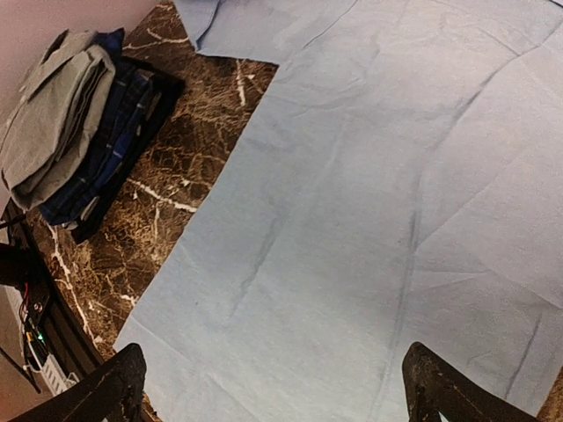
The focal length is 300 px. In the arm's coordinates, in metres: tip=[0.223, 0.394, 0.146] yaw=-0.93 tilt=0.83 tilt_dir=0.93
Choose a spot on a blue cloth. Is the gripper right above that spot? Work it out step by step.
Blue cloth: at (65, 206)
Where the gripper would land: (326, 336)
Gap right in the picture ~ -0.266 m
Gap up in the picture ~ 0.116 m
Picture right, in the arm's axes = (cos(yaw), sin(yaw)) = (cos(-0.93), sin(-0.93)) = (0.598, -0.802)
Picture up, in the arm's axes = (-sin(yaw), cos(yaw)) = (0.802, 0.598)
Move = gap right * picture right + gap up * picture up = -0.266 * (0.598, -0.802) + 0.116 * (0.802, 0.598) = (-0.066, 0.283) m
Target = tip + move = (0.223, 0.394) + (-0.066, 0.283) = (0.157, 0.677) m
Distance to move = sqrt((-0.066)**2 + 0.283**2) = 0.291 m
Lined up (within 0.02 m)? 0.291 >= 0.02, so no
